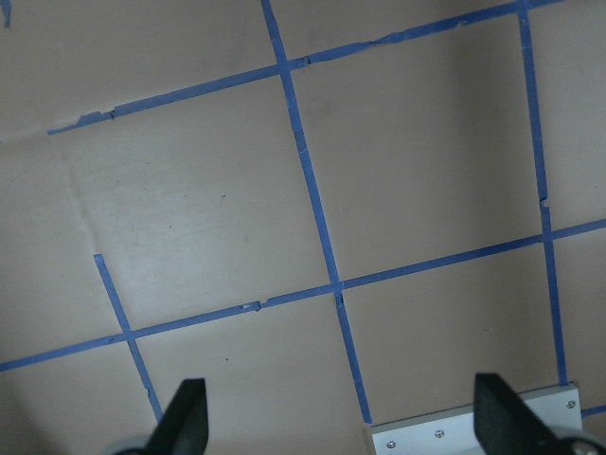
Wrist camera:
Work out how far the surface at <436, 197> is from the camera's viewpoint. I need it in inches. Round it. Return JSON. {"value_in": 19}
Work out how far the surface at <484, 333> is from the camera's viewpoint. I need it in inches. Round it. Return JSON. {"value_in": 21}
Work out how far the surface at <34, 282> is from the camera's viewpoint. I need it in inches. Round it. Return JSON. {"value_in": 19}
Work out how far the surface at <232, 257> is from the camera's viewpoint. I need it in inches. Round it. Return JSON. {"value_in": 19}
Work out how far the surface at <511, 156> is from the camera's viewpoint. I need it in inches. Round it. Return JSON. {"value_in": 18}
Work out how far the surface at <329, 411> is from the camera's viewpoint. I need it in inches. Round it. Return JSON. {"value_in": 22}
